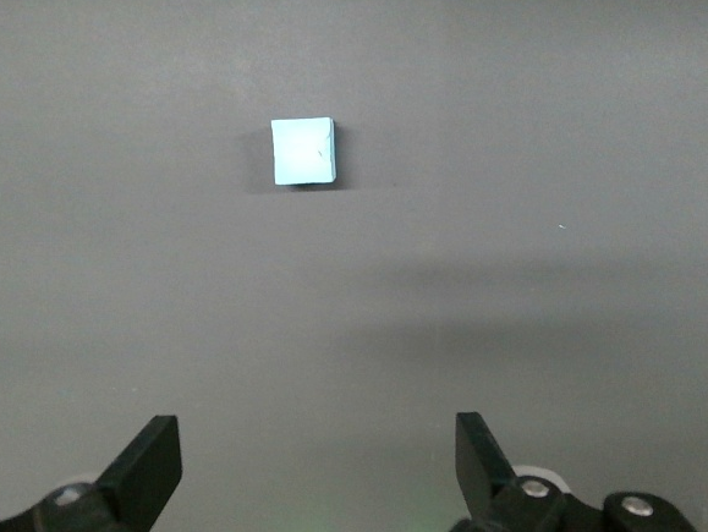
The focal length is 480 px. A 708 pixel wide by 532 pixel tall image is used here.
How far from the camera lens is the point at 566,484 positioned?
610 mm

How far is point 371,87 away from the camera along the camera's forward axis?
50.0cm

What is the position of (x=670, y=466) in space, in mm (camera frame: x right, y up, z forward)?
(403, -255, 602)

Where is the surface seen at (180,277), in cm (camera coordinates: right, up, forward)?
(-20.4, -1.3, 55.4)

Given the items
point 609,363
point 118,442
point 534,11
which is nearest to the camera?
point 534,11

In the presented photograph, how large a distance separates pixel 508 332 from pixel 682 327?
20.5 centimetres

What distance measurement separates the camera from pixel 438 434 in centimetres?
59.7

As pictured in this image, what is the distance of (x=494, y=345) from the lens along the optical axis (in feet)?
1.859

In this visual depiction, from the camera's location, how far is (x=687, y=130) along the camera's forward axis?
0.503m

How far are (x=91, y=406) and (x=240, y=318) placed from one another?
23.4 cm

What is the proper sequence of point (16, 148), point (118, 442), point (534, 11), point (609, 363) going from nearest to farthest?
point (534, 11)
point (16, 148)
point (609, 363)
point (118, 442)

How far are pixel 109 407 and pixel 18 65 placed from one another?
41.1 cm

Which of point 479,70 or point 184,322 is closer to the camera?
point 479,70

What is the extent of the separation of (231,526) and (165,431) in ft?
1.945

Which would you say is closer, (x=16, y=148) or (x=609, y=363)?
(x=16, y=148)

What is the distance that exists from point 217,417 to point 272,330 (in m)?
0.141

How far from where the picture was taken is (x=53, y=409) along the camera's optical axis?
1.969 feet

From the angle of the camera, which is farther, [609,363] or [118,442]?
[118,442]

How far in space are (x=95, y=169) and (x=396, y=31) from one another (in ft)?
1.185

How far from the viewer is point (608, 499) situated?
0.342ft

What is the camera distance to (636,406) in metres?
0.582

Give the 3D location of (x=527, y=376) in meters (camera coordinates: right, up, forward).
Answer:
(0.211, -0.134, 0.575)

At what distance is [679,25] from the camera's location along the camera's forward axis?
0.479m
